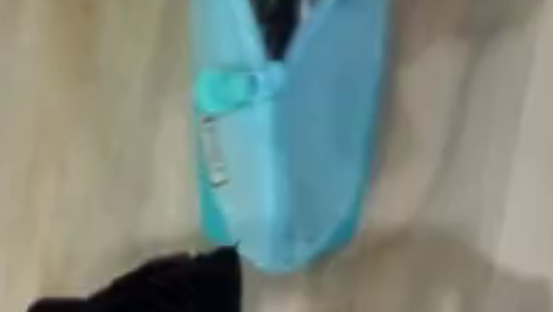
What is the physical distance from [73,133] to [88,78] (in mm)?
31

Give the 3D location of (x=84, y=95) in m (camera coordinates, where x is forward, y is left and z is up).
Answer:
(0.420, 0.104, 0.033)

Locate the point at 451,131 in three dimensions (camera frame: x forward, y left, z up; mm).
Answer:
(407, -90, 12)

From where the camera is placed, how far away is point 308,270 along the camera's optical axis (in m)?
0.399

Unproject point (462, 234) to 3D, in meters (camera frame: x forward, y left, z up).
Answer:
(0.398, -0.094, -0.040)

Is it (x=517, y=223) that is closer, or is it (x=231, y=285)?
(x=231, y=285)

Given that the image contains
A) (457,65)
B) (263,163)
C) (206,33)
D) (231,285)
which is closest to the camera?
(231,285)

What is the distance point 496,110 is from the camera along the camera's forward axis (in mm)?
407

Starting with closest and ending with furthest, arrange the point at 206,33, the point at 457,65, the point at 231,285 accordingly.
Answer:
the point at 231,285, the point at 206,33, the point at 457,65

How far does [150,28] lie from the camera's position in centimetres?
42.4

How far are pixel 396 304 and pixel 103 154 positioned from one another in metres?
0.173

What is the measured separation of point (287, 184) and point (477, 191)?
124mm

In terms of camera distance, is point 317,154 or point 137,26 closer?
point 317,154

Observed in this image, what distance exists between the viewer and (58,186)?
16.26 inches

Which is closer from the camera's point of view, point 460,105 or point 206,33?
point 206,33

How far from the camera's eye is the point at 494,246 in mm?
396

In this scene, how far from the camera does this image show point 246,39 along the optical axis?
31.6cm

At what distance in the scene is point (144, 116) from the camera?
0.417 meters

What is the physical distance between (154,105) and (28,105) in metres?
0.070

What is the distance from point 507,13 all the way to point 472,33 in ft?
0.065

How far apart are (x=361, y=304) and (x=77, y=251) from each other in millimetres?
152

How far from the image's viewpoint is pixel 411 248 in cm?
39.8

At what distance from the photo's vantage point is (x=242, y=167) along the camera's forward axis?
334 mm
